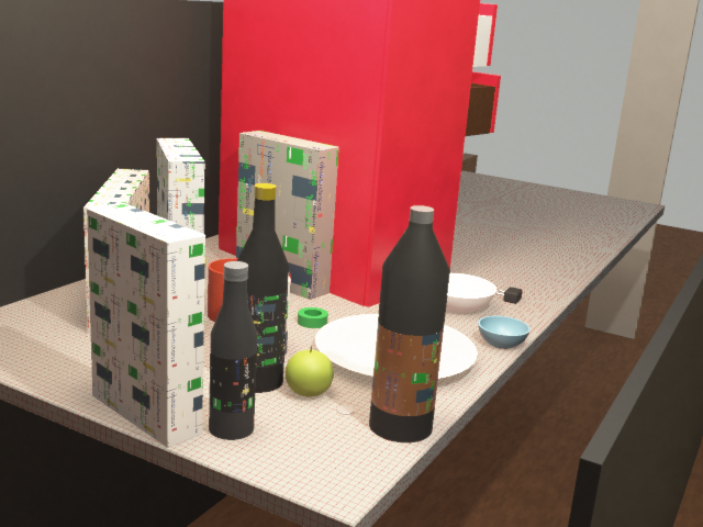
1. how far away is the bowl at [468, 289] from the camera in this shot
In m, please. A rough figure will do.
1.6
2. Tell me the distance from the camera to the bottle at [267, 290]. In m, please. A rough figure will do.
1.2
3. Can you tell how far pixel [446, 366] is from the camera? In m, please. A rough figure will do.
1.3
